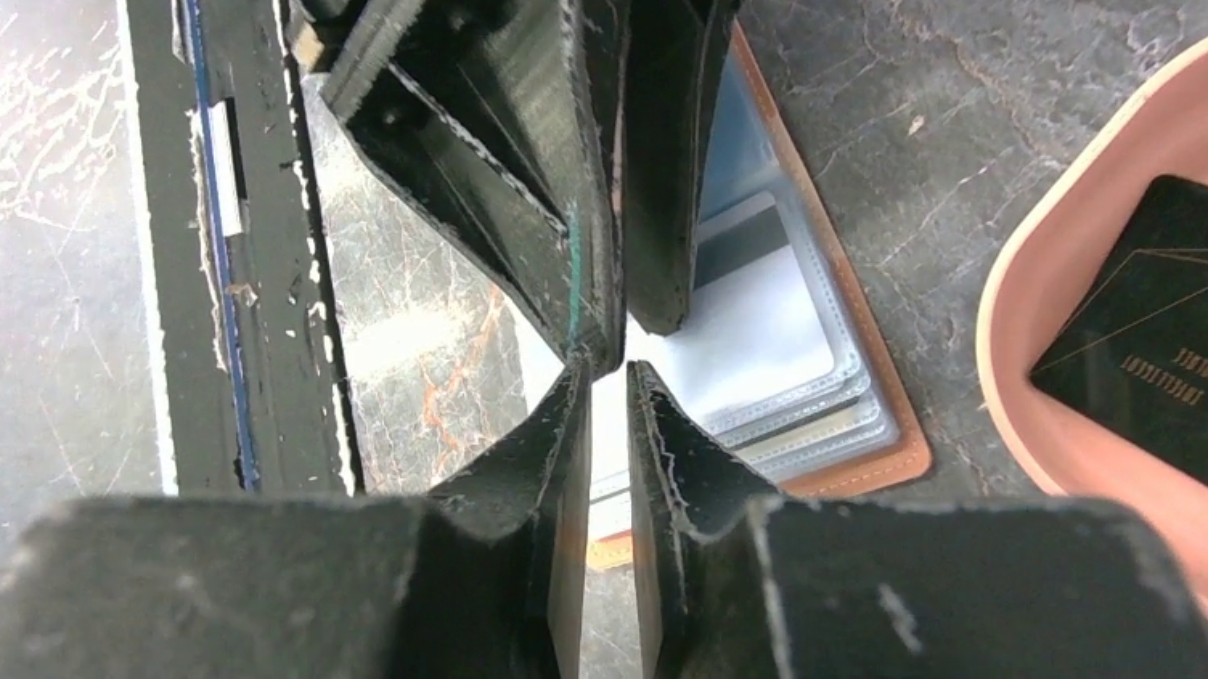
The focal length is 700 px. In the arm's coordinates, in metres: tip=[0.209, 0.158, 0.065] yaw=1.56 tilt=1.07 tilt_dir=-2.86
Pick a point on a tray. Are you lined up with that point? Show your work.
Tray: pixel (1017, 310)
Going straight down, the gripper lands at: (707, 373)
Error right in the picture ≈ 0.079 m
Error up in the picture ≈ 0.013 m
Picture right, in the arm's axes = (cos(yaw), sin(yaw)) = (cos(1.56), sin(1.56)) = (0.011, 1.000)
Picture up, in the arm's axes = (-sin(yaw), cos(yaw)) = (-1.000, 0.011)
Move = error right * picture right + error up * picture up = 0.079 * (0.011, 1.000) + 0.013 * (-1.000, 0.011) = (-0.012, 0.079) m
New position = tip + move = (0.209, 0.158) + (-0.012, 0.079) = (0.197, 0.237) m
Distance to move = sqrt((-0.012)^2 + 0.079^2) = 0.080 m
Lined up (within 0.02 m)? 0.080 >= 0.02, so no
